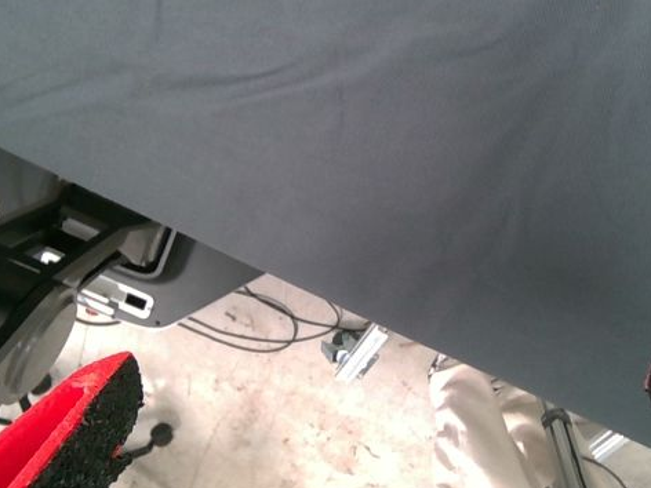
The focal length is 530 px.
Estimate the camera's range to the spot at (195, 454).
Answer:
Roughly 186.6 cm from the viewpoint.
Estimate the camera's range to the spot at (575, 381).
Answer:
Roughly 25.9 cm from the viewpoint.
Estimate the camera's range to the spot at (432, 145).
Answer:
Roughly 21.0 cm from the viewpoint.
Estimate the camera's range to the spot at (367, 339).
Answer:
Roughly 129.2 cm from the viewpoint.
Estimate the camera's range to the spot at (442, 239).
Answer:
Roughly 23.0 cm from the viewpoint.
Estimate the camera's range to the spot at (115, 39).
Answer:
Roughly 20.5 cm from the viewpoint.
